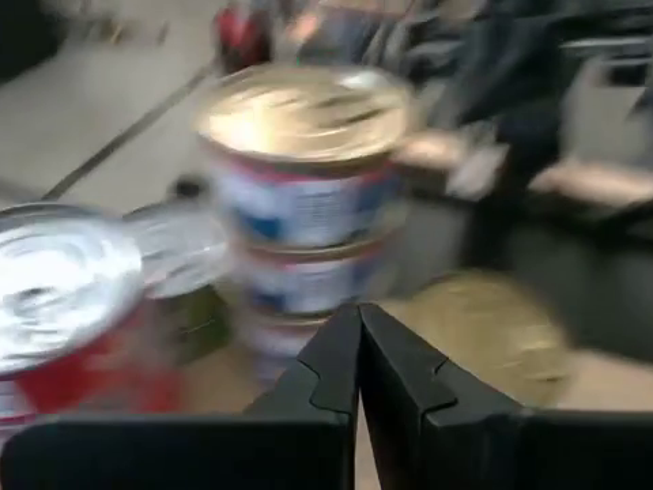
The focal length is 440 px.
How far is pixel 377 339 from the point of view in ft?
0.272

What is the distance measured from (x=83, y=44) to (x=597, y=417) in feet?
12.179

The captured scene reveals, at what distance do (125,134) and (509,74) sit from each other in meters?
2.331

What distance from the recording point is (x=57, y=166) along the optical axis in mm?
2059

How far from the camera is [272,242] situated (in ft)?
0.549

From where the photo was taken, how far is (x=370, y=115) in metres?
0.167

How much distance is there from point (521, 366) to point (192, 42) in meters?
3.363

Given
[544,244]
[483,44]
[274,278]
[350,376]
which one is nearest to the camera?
[350,376]

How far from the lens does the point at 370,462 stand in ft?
0.787

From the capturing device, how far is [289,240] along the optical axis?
164 mm

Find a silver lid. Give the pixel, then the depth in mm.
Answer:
(21,320), 144 mm

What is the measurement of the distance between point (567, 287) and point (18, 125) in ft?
8.907

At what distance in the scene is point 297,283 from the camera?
0.178m

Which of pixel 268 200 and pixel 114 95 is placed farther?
pixel 114 95

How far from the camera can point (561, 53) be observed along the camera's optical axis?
298 millimetres

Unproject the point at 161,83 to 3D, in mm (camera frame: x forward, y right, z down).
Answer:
(2663, -1005, -980)

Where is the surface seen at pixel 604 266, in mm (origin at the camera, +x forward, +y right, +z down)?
(470, 297, 23)

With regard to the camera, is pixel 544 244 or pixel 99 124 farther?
pixel 99 124
